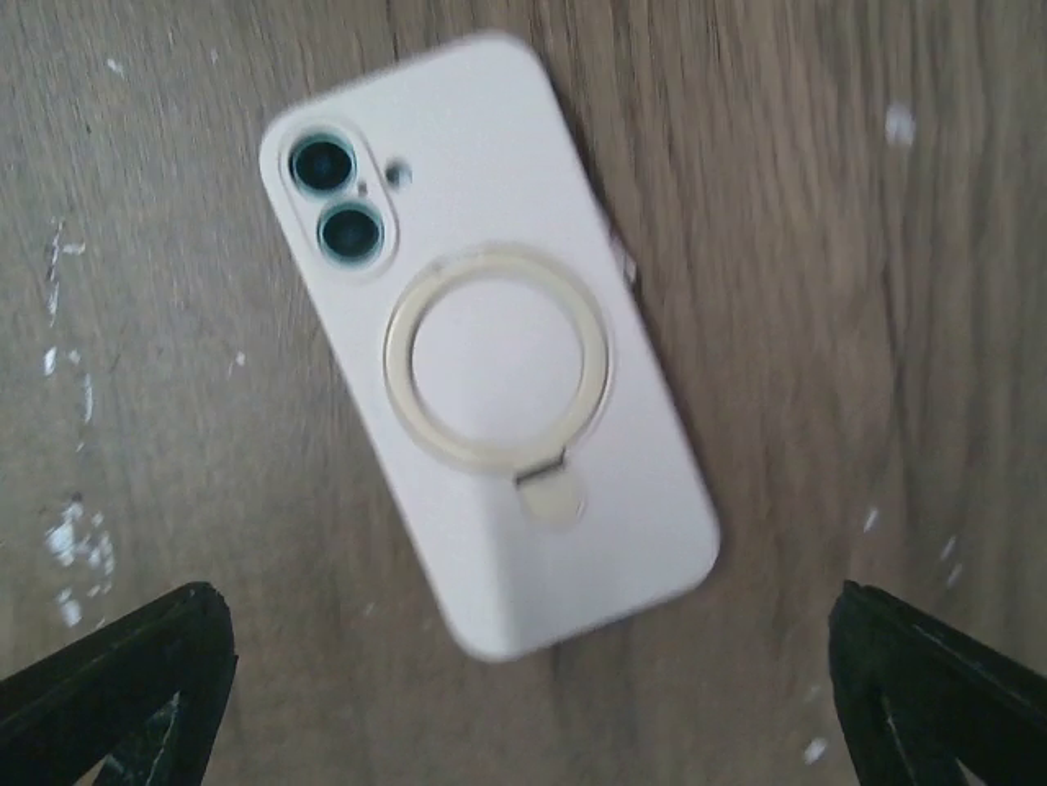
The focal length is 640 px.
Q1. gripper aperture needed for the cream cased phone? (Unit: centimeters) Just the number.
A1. 7.5

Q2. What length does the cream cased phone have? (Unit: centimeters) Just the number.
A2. 15.0

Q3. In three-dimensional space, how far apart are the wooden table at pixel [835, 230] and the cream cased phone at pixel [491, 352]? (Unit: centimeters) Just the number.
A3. 10.0

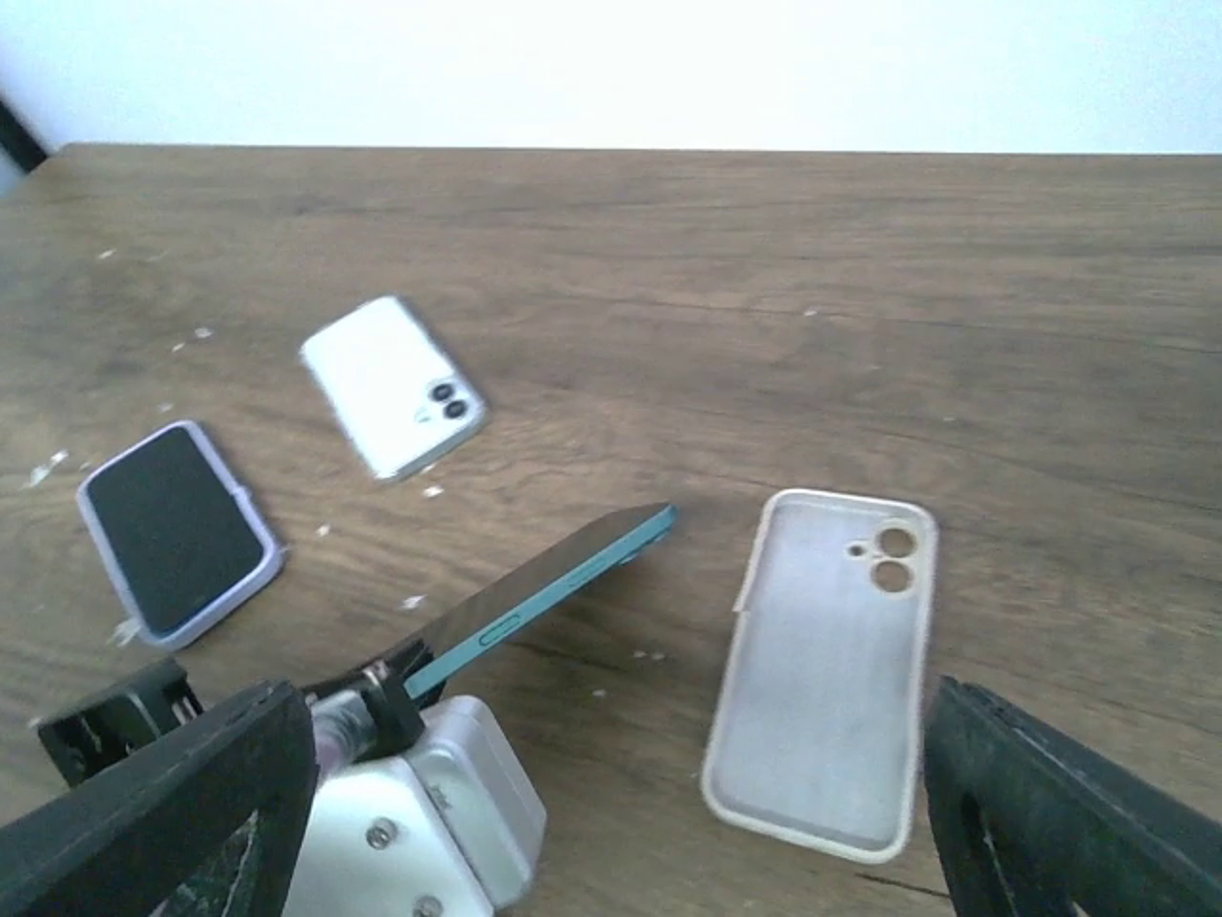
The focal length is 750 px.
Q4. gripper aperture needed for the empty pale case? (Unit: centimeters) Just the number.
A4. 7.7

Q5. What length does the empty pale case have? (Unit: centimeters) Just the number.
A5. 15.4

